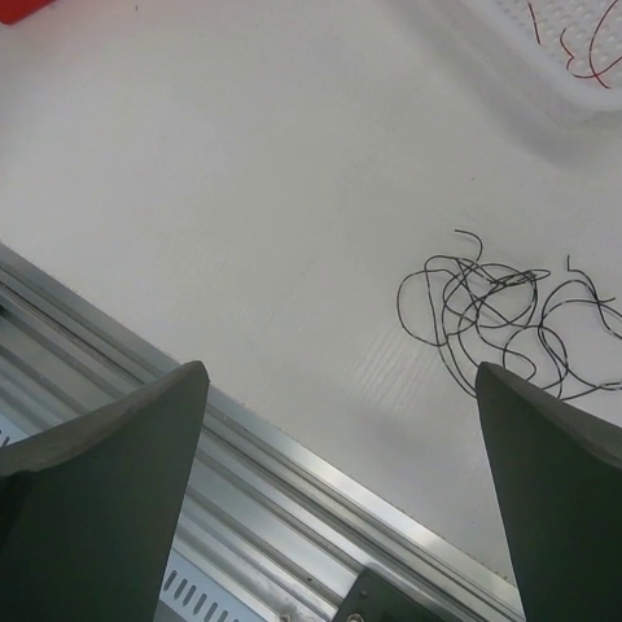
- Is the white basket located at (x=570, y=97) at a distance of less than 10 centimeters from the tips of the gripper fingers? Reply YES or NO.
- NO.
